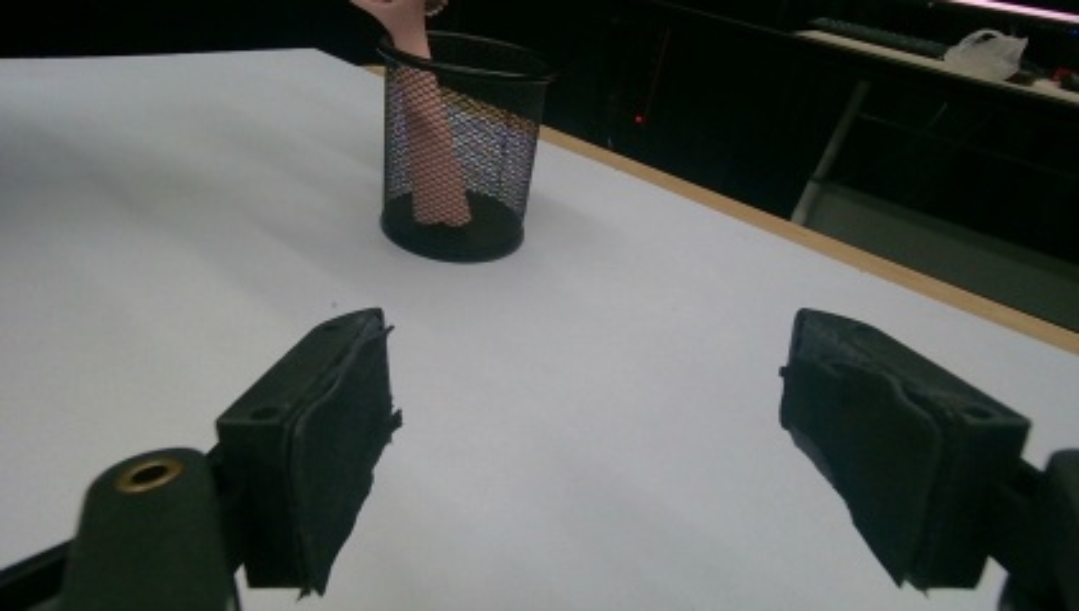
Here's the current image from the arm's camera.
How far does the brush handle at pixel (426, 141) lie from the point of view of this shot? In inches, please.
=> 10.4in
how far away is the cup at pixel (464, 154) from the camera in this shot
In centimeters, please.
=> 26.7cm
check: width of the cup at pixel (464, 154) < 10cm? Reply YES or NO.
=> YES
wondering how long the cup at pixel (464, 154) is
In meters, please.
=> 0.121m
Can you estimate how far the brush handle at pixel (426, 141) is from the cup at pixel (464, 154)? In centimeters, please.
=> 1.9cm
